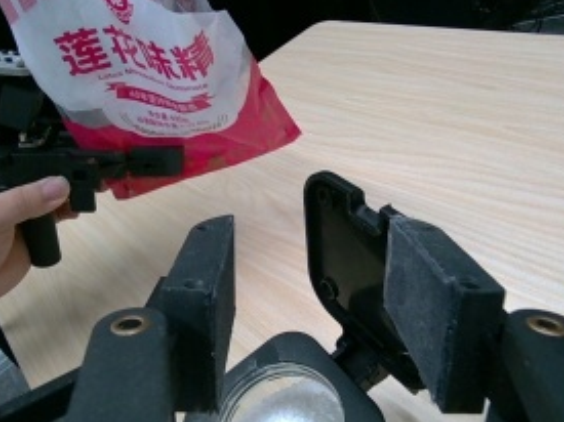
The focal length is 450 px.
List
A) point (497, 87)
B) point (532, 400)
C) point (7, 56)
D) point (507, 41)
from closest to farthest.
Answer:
1. point (532, 400)
2. point (7, 56)
3. point (497, 87)
4. point (507, 41)

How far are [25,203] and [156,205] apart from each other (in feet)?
0.604

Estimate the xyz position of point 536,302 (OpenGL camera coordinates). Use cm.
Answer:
(15.6, -5.6, -27.3)

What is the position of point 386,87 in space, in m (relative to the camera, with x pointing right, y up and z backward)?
(0.116, 0.138, -0.503)

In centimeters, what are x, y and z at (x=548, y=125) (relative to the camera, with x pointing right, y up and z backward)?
(22.6, 7.2, -38.3)

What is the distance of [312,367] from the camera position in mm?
195

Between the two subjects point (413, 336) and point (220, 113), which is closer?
point (413, 336)

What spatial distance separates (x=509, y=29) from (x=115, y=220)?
5.482 feet

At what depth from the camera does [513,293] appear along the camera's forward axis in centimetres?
28.2

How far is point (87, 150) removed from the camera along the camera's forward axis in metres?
0.304

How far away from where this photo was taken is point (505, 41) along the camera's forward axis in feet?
1.633

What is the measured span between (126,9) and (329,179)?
0.515 ft

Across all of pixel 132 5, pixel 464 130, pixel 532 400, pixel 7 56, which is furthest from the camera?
pixel 464 130

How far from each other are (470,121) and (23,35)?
36.1 cm

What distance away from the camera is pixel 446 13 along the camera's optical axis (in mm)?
1577

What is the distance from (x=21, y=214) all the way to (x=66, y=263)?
169mm

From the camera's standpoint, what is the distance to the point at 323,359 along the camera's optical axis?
196 millimetres

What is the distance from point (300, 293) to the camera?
0.329 m

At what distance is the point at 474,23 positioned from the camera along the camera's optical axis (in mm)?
1630

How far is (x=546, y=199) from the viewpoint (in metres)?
0.327

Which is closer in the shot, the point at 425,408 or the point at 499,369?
the point at 499,369

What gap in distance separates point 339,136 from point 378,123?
1.61 inches

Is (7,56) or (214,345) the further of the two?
(7,56)
